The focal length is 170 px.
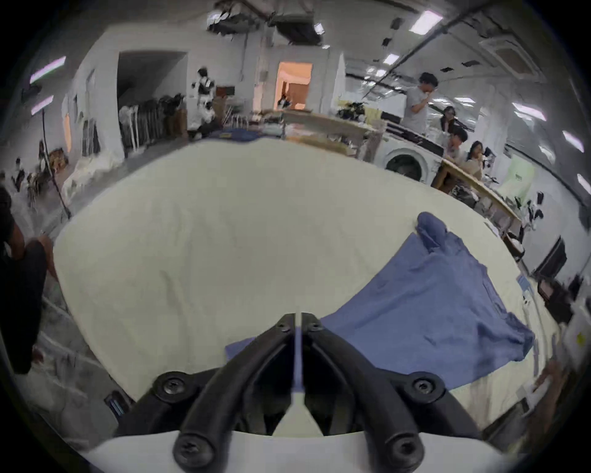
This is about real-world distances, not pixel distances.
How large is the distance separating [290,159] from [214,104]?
431.3cm

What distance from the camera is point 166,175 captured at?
1.417 feet

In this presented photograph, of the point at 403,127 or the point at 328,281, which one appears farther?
the point at 403,127

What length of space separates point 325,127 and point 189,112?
4.052 meters

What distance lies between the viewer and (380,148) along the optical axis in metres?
1.194

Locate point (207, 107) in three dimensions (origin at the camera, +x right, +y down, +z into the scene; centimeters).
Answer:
(-171.5, -252.2, 253.6)

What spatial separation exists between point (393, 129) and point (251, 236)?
140.2 centimetres

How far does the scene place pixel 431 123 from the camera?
46.32 inches

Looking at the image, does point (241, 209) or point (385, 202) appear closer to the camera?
point (241, 209)

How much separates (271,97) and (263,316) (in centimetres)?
676.7

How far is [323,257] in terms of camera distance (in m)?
0.296

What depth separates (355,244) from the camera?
335mm

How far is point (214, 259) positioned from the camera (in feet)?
0.837

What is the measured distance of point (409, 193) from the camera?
2.106ft

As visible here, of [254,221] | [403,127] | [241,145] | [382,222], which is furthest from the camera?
[403,127]

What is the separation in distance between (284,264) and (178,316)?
0.174 m

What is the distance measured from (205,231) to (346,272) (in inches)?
10.19

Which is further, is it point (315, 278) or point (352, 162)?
point (352, 162)

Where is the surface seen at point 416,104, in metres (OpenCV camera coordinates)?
(1.333, -1.466, 1.266)

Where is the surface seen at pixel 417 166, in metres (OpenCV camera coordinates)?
(1.040, -0.603, 1.186)

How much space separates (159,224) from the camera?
285 mm

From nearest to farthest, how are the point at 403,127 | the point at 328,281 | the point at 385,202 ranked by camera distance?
the point at 328,281, the point at 385,202, the point at 403,127

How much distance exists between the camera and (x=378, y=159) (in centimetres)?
126.5
